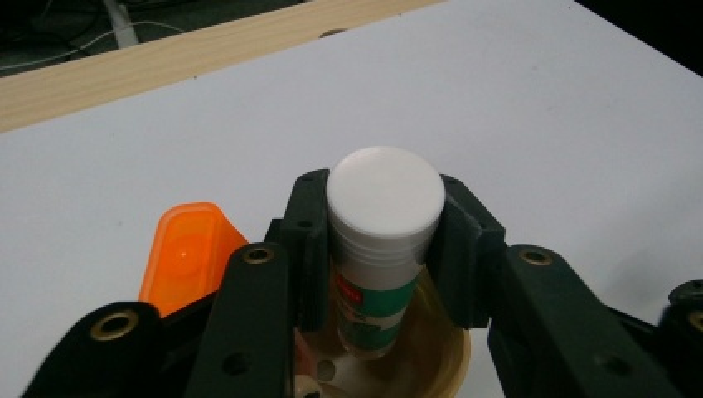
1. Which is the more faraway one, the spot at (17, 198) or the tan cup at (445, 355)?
spot at (17, 198)
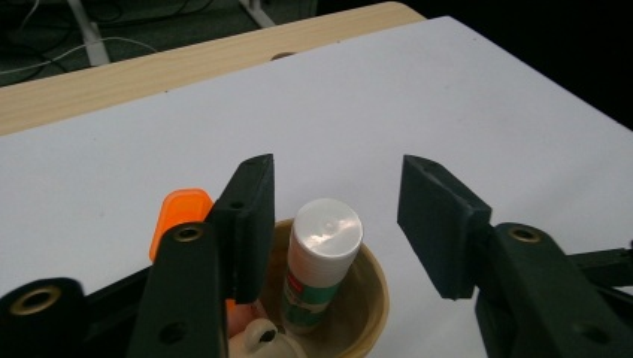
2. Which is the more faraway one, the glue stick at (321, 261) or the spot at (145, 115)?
spot at (145, 115)
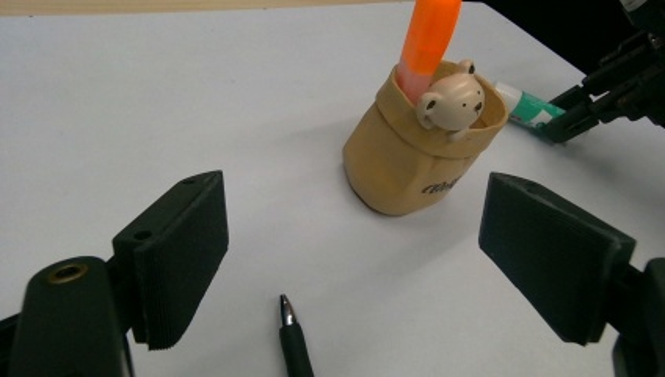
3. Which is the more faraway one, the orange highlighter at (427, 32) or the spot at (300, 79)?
spot at (300, 79)
